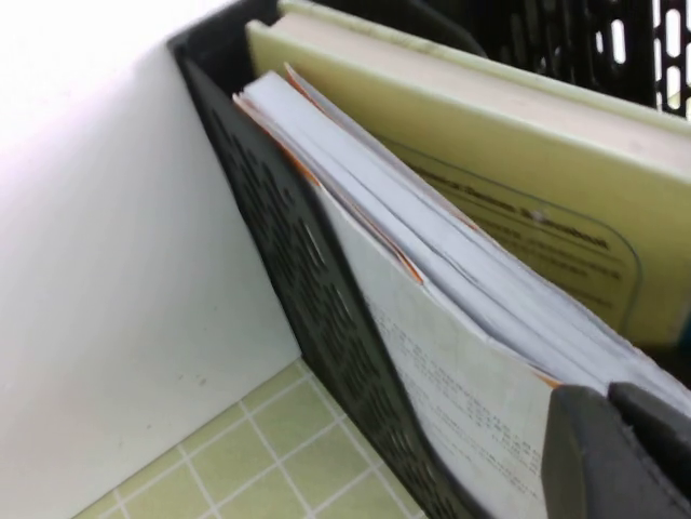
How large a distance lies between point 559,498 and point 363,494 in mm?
354

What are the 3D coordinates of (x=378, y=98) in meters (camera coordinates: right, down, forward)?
(0.012, -0.065, 0.257)

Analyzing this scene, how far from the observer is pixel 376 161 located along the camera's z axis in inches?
8.92

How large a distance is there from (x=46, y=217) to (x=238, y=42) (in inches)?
4.68

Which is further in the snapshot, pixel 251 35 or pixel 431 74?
pixel 251 35

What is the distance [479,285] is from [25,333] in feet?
0.831

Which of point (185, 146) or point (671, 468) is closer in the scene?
point (671, 468)

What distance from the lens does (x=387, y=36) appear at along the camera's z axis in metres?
0.258

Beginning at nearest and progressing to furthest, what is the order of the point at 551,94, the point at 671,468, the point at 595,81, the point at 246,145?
the point at 671,468, the point at 551,94, the point at 246,145, the point at 595,81

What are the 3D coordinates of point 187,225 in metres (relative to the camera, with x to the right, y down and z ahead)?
(-0.088, -0.022, 0.362)

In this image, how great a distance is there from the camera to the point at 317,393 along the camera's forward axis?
1.609 ft

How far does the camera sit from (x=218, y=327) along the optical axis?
1.416 feet

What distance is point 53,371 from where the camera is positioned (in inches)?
14.40

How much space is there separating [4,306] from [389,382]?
189 mm

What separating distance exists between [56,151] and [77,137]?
1.1cm

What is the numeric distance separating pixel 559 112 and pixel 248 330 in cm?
29.2

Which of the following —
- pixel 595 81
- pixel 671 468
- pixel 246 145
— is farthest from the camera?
pixel 595 81

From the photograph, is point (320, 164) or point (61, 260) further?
point (61, 260)

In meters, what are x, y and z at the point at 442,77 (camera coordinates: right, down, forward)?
(0.034, -0.068, 0.238)

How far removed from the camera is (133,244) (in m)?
0.347

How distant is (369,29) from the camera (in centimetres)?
26.3

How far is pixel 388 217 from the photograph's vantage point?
0.694ft

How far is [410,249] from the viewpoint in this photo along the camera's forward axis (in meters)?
0.204
